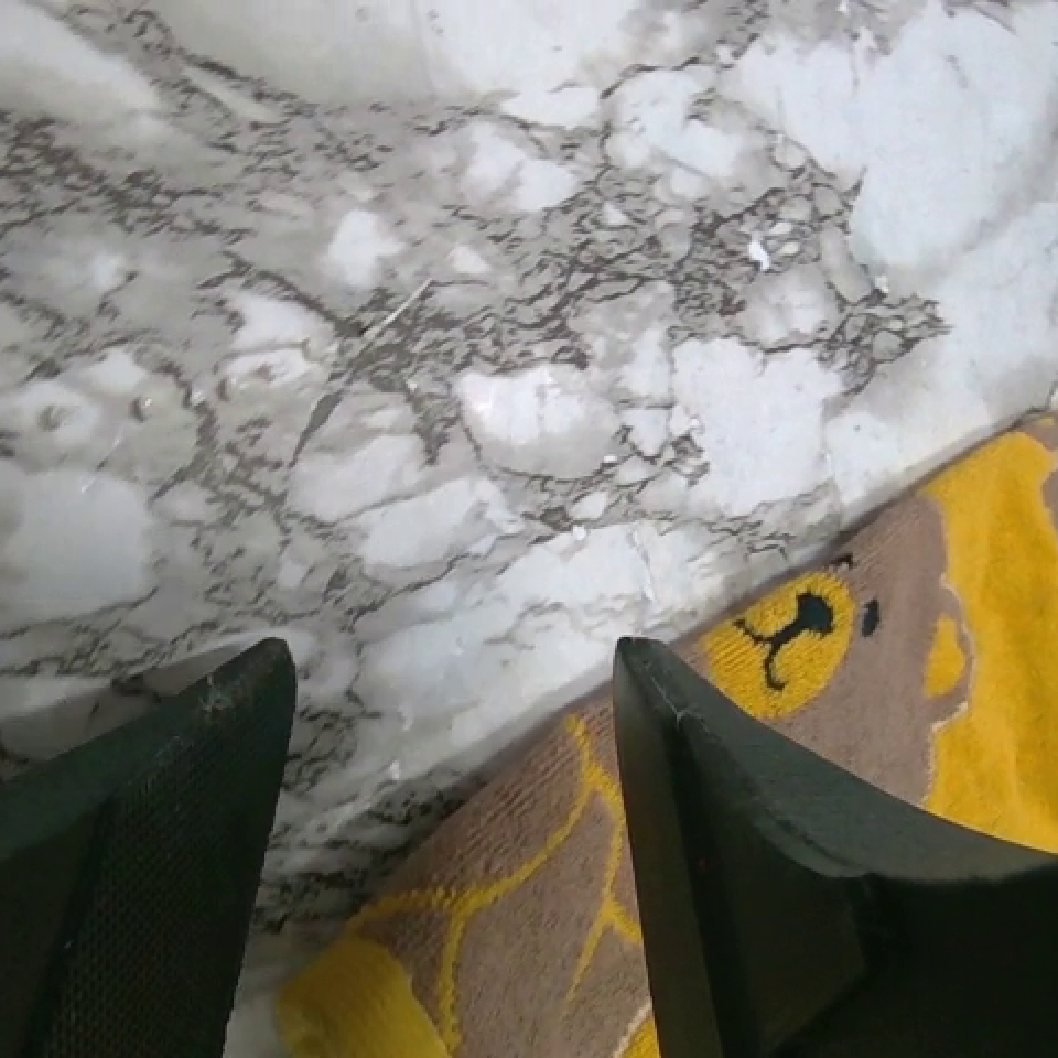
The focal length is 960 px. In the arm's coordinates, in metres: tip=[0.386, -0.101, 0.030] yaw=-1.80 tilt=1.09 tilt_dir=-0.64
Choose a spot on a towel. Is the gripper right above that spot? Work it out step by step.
Towel: at (977, 651)
Where the gripper would land: (382, 655)
Gap right in the image ≈ 0.195 m
Gap up in the image ≈ -0.006 m
Image right, in the arm's axes = (cos(yaw), sin(yaw)) = (cos(-1.80), sin(-1.80)) = (-0.227, -0.974)
Image up, in the arm's axes = (-sin(yaw), cos(yaw)) = (0.974, -0.227)
Move = gap right · image right + gap up · image up = 0.195 · (-0.227, -0.974) + (-0.006) · (0.974, -0.227) = (-0.050, -0.189) m
Goal = tip + move = (0.386, -0.101) + (-0.050, -0.189) = (0.336, -0.290) m
Distance to move = √((-0.050)² + (-0.189)²) = 0.196 m
Lined up (within 0.02 m)? 0.196 ≥ 0.02, so no
